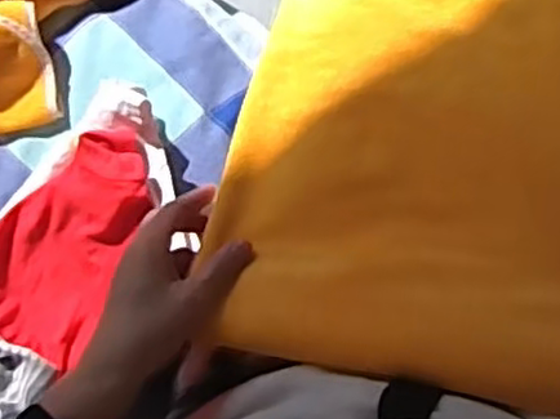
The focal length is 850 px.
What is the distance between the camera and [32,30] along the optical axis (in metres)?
0.723

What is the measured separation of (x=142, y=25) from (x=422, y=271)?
0.350 metres

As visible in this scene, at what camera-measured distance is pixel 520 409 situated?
519 millimetres

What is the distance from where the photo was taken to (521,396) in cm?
52.0

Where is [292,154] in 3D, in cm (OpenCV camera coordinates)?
(0.9, -4.0, 62.6)

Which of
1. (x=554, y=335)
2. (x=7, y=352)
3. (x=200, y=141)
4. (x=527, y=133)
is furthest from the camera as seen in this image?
(x=200, y=141)

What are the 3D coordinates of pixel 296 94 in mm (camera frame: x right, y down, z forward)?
(13, -86, 641)

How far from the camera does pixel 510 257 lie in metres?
0.562

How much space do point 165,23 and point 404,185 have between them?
11.31 inches

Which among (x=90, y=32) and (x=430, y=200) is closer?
(x=430, y=200)

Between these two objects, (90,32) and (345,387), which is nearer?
(345,387)

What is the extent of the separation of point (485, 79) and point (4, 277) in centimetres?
41.0

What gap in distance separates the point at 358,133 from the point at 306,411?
0.212 meters

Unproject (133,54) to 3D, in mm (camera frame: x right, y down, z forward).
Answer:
(-125, -133, 750)

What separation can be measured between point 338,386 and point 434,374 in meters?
0.062

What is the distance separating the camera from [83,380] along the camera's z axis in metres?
0.530

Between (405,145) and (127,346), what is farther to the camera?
(405,145)

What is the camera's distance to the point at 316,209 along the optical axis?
0.608 meters

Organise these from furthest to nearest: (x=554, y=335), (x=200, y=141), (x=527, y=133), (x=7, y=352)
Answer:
(x=200, y=141) → (x=7, y=352) → (x=527, y=133) → (x=554, y=335)

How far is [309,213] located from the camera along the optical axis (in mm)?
608

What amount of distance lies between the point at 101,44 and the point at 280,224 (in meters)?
0.263

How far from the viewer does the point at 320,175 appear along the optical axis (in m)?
0.617

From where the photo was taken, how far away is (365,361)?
55.1 centimetres
